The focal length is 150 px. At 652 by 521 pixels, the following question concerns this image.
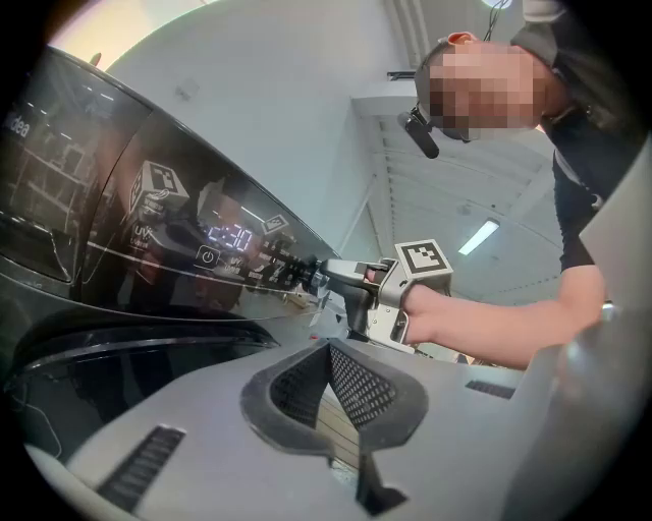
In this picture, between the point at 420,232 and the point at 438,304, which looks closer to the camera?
the point at 438,304

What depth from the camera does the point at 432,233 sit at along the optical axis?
316.6 centimetres

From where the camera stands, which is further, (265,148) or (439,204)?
(439,204)

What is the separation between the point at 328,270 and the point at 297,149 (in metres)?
1.118

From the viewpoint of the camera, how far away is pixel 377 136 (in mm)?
1552

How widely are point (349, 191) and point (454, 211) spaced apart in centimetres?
194.7

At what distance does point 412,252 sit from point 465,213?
2.254 metres

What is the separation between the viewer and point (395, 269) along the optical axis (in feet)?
0.651

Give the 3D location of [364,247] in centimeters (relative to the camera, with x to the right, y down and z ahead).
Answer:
(95.8, -39.9, 379.7)

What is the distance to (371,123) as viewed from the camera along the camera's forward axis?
4.454 feet

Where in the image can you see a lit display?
[234, 236]

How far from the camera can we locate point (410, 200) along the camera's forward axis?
8.572 ft

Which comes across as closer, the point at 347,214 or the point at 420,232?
the point at 347,214

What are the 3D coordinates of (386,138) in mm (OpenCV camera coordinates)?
(796, -1648, 1627)

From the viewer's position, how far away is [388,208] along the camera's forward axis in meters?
3.081

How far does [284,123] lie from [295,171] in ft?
1.123

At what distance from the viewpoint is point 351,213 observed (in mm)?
2039

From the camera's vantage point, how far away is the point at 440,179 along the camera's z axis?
5.728 ft

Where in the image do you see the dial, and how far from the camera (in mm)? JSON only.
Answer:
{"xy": [318, 280], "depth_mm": 250}
